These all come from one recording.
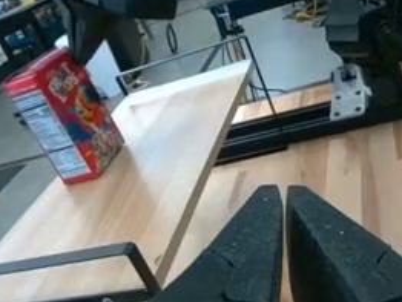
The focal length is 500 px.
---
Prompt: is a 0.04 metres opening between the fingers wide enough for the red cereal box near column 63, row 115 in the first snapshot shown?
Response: No

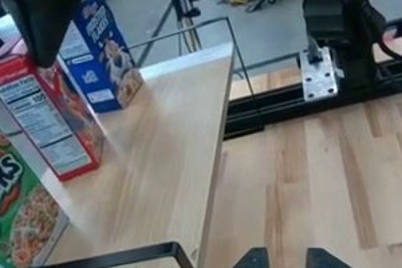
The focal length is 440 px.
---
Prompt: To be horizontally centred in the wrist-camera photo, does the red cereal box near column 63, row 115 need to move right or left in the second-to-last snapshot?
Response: Right

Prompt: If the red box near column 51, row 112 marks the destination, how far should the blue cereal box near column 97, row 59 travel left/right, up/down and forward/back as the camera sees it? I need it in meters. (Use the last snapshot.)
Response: Left 0.008 metres / down 0.076 metres / back 0.094 metres

